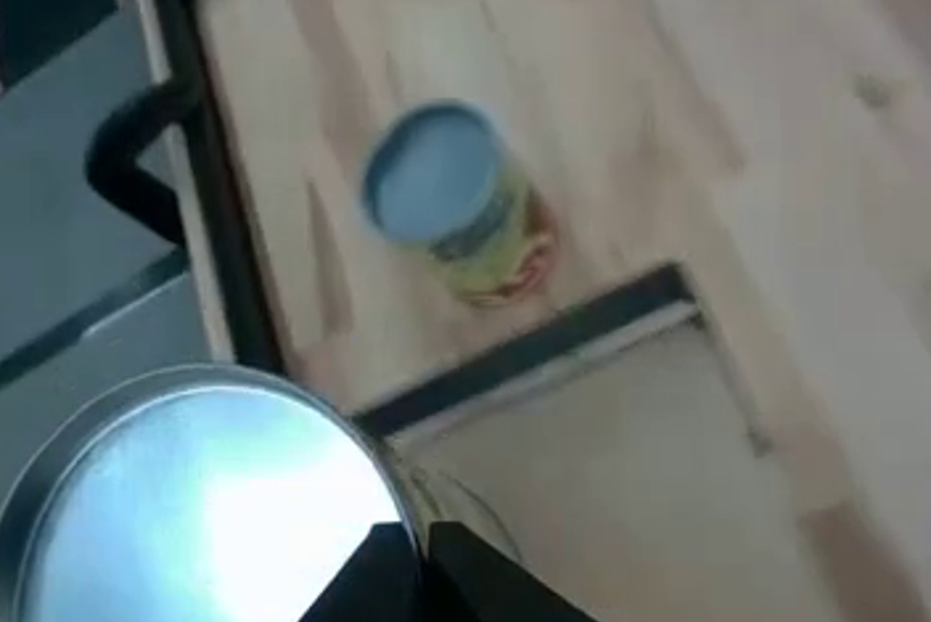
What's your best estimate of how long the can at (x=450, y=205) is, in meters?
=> close to 0.097 meters
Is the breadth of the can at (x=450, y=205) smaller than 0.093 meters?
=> yes
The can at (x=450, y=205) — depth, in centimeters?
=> About 35.2 centimeters from the camera.
